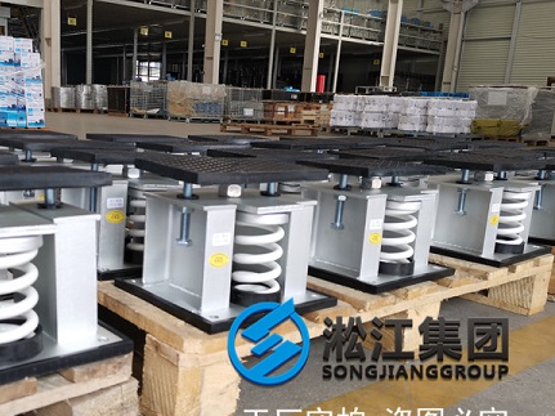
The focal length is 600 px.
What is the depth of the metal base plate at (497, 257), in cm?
148.0
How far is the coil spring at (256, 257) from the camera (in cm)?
92.4
